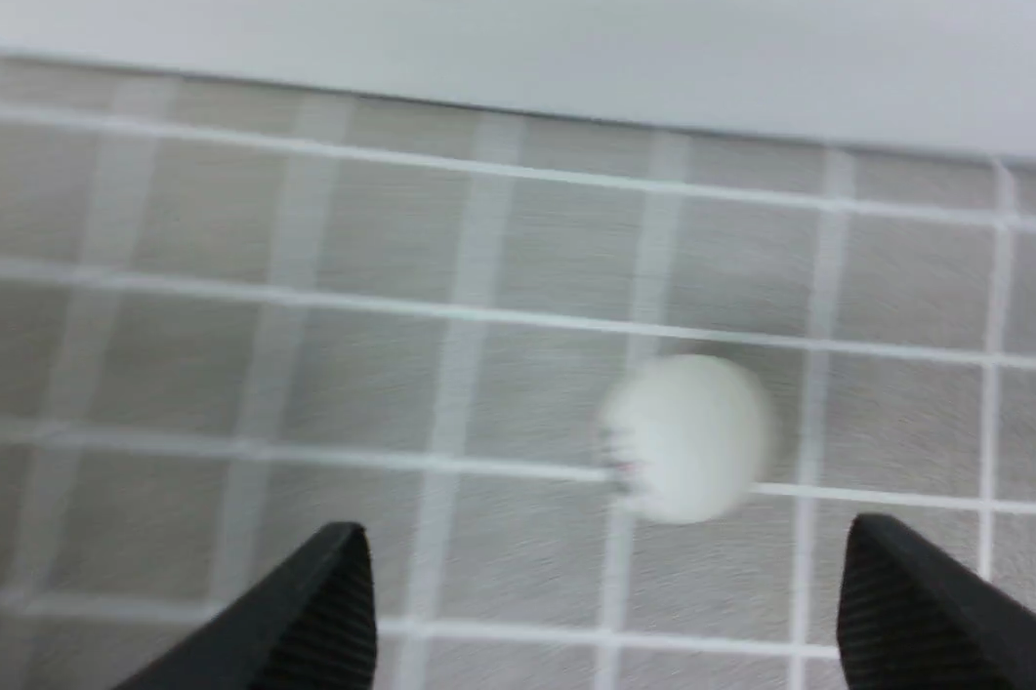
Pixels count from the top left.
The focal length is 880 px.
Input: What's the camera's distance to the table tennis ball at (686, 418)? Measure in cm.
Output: 22.8 centimeters
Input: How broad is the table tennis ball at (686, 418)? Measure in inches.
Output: 1.8 inches
